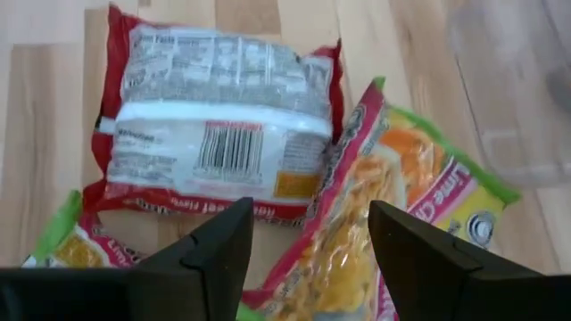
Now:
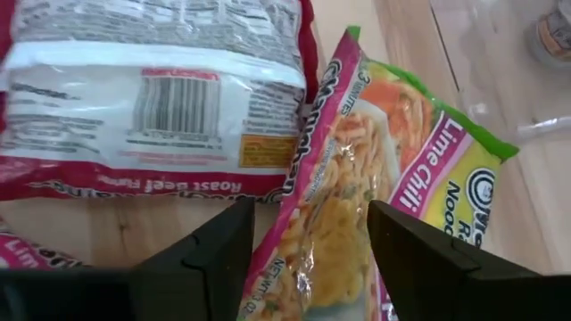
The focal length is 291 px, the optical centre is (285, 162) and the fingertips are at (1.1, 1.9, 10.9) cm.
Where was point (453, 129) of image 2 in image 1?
[461, 173]
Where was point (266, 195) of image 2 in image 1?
[294, 220]
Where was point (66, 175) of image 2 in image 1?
[149, 196]
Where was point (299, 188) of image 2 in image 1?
[320, 215]
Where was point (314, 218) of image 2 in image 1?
[329, 240]
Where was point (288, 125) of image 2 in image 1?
[315, 164]
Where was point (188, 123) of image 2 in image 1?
[237, 162]
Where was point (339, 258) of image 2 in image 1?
[346, 274]
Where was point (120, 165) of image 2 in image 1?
[187, 191]
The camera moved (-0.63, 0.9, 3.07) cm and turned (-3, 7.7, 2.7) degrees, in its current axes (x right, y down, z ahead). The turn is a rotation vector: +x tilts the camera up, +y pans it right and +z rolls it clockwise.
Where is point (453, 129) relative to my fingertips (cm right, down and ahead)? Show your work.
In image 1: (461, 173)
Lens distortion: small
Without the rotation = (461, 173) rotated by (3, -7.7, -2.7) degrees = (411, 151)
Shift in x = 411 − 453 = -42 px
Pixels from centre = 411 − 285 = 126 px
Depth = (focal length × move right − pixels from centre × move ahead) / shift = (291 × (-0.63) − 126 × 3.07) / (-42) = (-183.33 − 386.82) / (-42) = -570.15 / (-42) = 13.6 cm
Right of the camera = (x − centre x) × depth / focal length = (453 − 285) × 13.6 / 291 = 7.9 cm
Down from the camera = (y − centre y) × depth / focal length = (129 − 162) × 13.6 / 291 = -1.5 cm
Offset = (right, down, depth) − fingertips = (7.9, -1.5, 13.6) − (1.1, 1.9, 10.9) = (6.8, -3.4, 2.7) cm
Is that point where the fingertips would close? no
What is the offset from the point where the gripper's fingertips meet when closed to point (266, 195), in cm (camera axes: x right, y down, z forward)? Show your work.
In image 1: (294, 220)
Lens distortion: small
Without the rotation = (294, 220) rotated by (3, -7.7, -2.7) degrees = (257, 205)
Shift in y = 205 − 195 = 10 px
Pixels from centre = 205 − 162 = 43 px
Depth = (focal length × move down − pixels from centre × move ahead) / shift = (291 × 0.9 − 43 × 3.07) / 10 = (261.9 − 132.01) / 10 = 129.89 / 10 = 13.0 cm
Right of the camera = (x − centre x) × depth / focal length = (266 − 285) × 13.0 / 291 = -0.8 cm
Down from the camera = (y − centre y) × depth / focal length = (195 − 162) × 13.0 / 291 = 1.5 cm
Offset = (right, down, depth) − fingertips = (-0.8, 1.5, 13.0) − (1.1, 1.9, 10.9) = (-1.9, -0.4, 2.1) cm
Is that point where the fingertips would close? no
